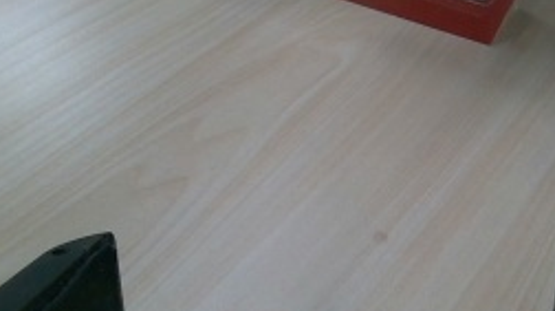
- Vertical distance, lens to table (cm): 18.7
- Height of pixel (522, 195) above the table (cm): 0.0
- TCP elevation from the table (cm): 8.5
